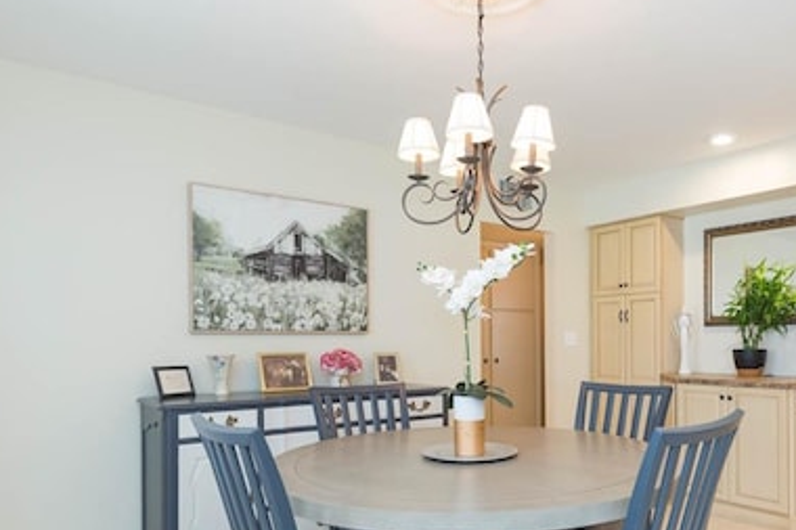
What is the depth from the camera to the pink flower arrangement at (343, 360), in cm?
354.9
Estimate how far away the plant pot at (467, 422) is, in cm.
206.4
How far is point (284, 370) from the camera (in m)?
3.46
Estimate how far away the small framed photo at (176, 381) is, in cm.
310.4
